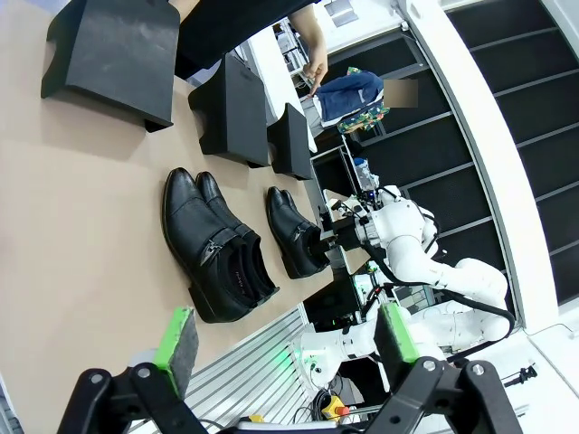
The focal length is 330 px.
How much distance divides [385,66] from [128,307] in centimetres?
500.9

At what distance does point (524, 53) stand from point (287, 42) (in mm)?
3390

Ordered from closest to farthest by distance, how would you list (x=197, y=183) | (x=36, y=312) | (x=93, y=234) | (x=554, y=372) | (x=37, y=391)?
1. (x=37, y=391)
2. (x=36, y=312)
3. (x=93, y=234)
4. (x=197, y=183)
5. (x=554, y=372)

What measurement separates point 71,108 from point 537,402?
3.482 meters

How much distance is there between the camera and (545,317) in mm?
3330

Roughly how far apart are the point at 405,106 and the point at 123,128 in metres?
4.641

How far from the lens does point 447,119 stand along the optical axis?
419.8cm

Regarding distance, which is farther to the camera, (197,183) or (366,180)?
(366,180)

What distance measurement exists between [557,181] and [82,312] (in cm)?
494.7

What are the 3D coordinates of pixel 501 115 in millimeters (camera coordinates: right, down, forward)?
(2863, -1438, 3611)

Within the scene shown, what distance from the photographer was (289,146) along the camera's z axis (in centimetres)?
105.5

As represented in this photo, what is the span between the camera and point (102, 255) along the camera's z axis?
37.6cm

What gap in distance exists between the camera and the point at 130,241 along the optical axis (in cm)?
42.9

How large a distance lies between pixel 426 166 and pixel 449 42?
1.906m

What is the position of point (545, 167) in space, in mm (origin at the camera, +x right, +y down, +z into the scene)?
(3451, -729, 3408)

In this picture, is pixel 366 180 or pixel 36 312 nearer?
pixel 36 312

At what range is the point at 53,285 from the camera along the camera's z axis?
295mm

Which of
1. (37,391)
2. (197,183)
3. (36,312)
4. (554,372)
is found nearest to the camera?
(37,391)

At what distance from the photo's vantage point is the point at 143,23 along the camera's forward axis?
427 millimetres

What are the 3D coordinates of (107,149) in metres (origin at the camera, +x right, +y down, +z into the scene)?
(-0.272, -0.108, 0.432)

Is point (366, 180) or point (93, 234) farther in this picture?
point (366, 180)

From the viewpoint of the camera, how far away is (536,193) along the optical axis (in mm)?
3488

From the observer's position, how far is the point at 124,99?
0.400 meters
